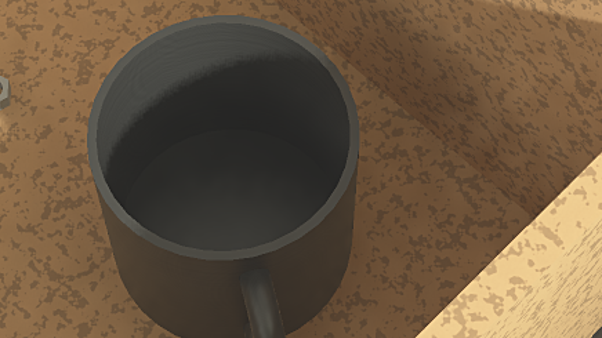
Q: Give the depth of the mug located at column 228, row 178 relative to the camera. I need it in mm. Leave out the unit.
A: 600
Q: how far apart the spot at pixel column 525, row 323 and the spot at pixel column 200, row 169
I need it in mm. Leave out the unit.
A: 188
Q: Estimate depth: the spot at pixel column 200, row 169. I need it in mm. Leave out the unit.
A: 602
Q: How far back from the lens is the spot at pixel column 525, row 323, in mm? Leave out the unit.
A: 445
